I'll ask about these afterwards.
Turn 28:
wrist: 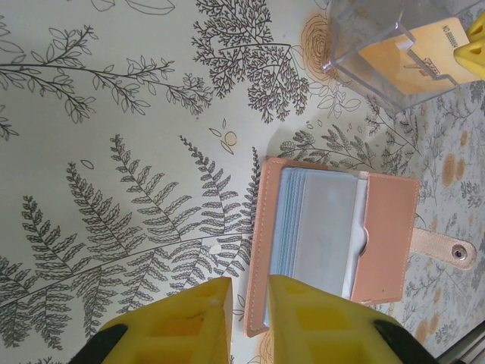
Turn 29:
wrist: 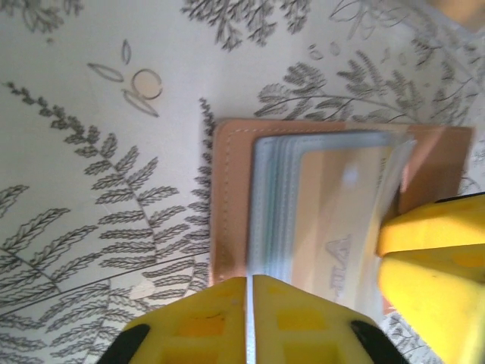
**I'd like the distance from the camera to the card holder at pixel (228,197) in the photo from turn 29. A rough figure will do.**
93 mm.

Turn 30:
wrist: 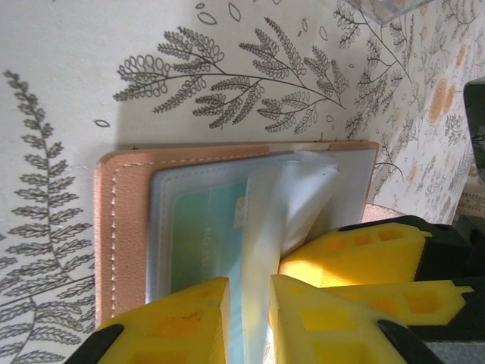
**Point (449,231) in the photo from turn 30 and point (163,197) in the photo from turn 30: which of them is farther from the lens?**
Point (449,231) in the photo from turn 30.

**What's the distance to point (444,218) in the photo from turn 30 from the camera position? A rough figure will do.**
474 mm.

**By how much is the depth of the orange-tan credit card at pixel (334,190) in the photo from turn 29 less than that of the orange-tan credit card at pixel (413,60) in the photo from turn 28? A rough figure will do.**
77 mm.

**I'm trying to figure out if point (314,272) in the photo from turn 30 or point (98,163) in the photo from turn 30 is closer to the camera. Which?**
Point (98,163) in the photo from turn 30.

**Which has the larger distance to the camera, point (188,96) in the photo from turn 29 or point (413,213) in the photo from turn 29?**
Point (413,213) in the photo from turn 29.

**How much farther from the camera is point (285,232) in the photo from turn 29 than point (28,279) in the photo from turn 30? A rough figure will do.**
38 mm.

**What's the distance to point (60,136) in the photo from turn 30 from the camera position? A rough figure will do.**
62 mm.

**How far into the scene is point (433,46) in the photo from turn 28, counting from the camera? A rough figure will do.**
176 mm.

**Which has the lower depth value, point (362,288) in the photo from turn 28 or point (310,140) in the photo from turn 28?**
Point (310,140) in the photo from turn 28.

